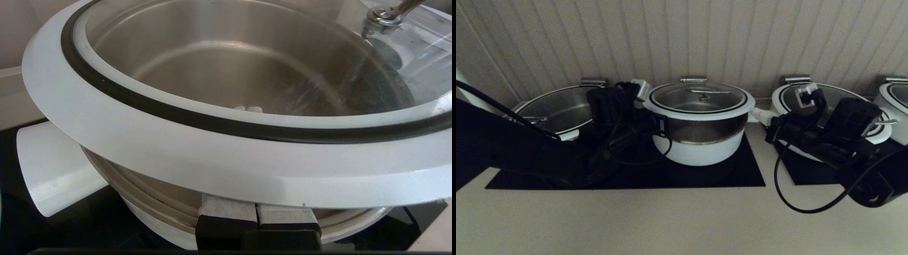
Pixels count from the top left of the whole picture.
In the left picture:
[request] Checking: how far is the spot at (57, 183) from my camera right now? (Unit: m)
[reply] 0.155 meters
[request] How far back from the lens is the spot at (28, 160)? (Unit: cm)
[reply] 15.6 centimeters
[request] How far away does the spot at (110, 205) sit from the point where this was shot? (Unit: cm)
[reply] 23.5 centimeters
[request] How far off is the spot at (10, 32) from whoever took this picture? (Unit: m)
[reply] 0.305 meters
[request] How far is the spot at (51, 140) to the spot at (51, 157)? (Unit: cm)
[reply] 1.4 centimeters
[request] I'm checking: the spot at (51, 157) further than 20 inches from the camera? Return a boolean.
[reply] false
